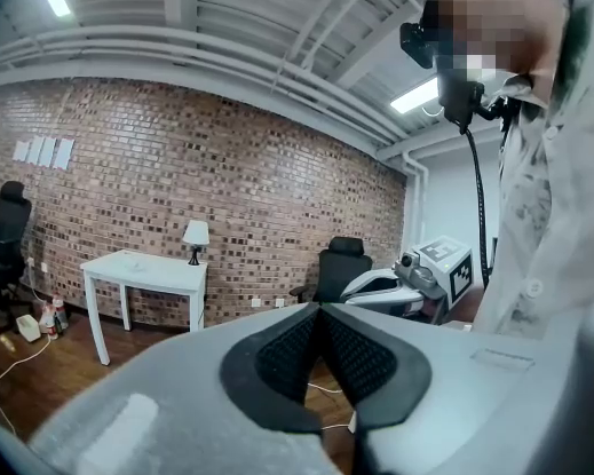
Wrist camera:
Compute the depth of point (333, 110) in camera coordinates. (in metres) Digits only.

1.70

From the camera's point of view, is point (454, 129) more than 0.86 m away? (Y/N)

Y.

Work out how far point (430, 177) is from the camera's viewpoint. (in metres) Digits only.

1.94

